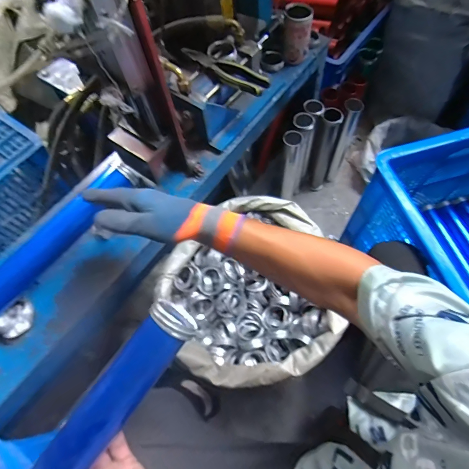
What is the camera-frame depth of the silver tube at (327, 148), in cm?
99.4
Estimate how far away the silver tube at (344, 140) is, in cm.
100.4
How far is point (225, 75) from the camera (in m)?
0.61
